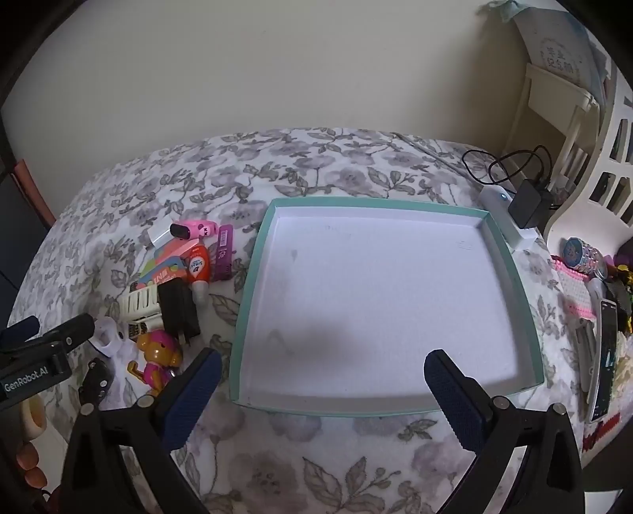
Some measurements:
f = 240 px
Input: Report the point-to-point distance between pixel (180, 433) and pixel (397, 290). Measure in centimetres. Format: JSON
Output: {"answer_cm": 22.5}
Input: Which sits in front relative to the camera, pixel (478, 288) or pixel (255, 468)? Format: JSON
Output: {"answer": "pixel (255, 468)"}
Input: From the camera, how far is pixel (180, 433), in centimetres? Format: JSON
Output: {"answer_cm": 6.1}
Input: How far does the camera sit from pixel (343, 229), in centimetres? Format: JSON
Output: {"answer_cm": 29.1}
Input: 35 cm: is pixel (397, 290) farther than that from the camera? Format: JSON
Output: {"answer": false}
